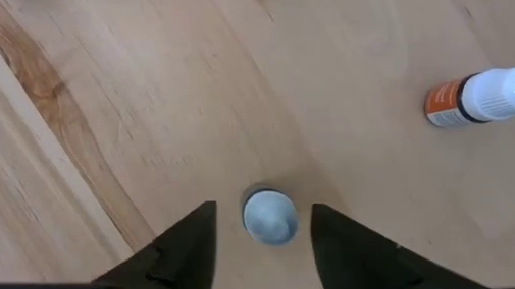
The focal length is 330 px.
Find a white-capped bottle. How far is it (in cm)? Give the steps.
Pixel: (497, 94)
Endpoints: (489, 71), (496, 120)
Apparent size = sqrt((496 - 489)^2 + (120 - 71)^2) = 49 px
True size: about 1.7 cm
Depth = focal length * true size / apparent size = 330 * 1.7 / 49 = 11.4 cm
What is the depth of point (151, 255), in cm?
6.8
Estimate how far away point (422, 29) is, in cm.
14.6
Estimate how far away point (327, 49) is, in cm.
14.7
